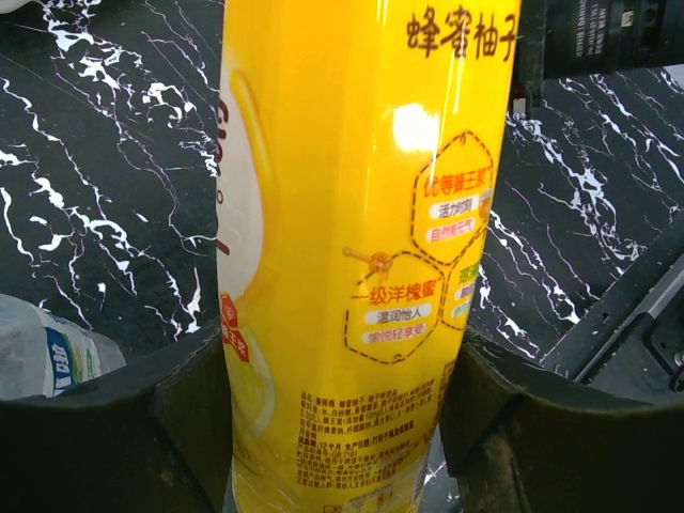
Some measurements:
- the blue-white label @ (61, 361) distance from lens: 16 centimetres
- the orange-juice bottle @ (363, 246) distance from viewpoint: 7 centimetres
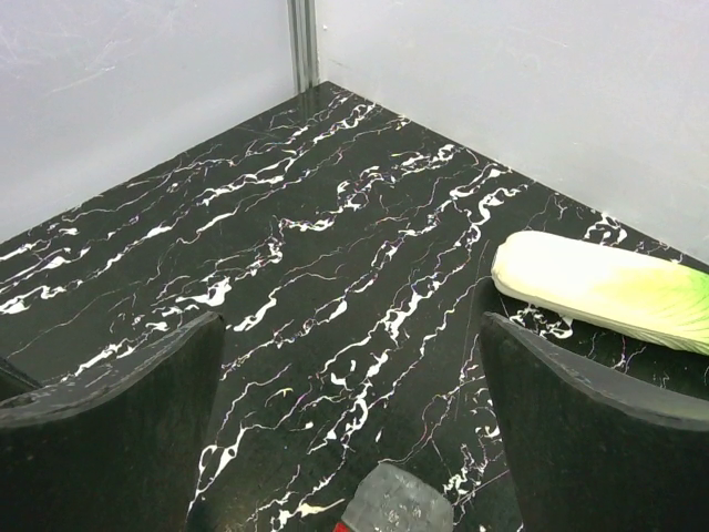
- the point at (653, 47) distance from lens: 42 centimetres
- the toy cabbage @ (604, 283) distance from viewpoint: 40 centimetres
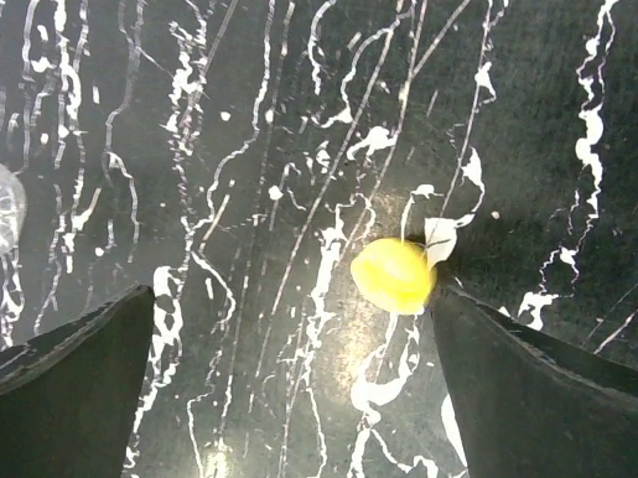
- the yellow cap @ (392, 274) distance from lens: 19 centimetres
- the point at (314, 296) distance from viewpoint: 22 centimetres
